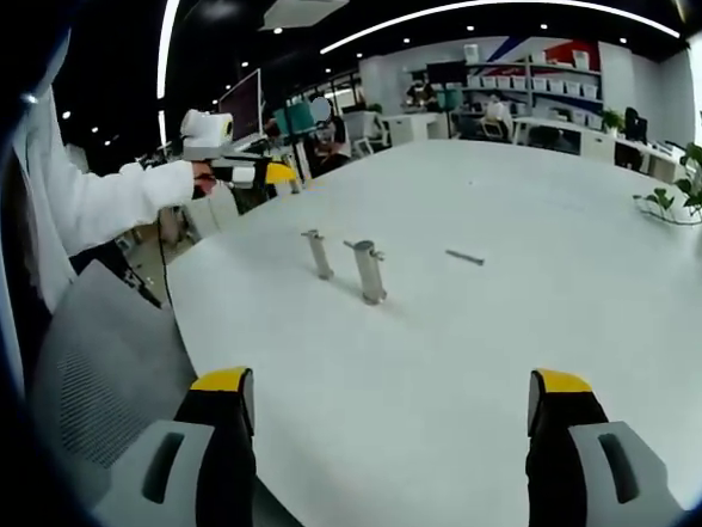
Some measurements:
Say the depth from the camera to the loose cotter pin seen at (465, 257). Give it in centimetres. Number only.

28.6

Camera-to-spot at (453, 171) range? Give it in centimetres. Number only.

57.8

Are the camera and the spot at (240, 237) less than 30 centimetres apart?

No.

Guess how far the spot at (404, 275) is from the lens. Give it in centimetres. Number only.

28.6

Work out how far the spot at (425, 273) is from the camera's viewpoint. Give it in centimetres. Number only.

28.0

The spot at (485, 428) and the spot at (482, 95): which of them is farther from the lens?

spot at (482, 95)

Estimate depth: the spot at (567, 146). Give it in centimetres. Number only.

235.6

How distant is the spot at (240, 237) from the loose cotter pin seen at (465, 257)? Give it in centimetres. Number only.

44.1

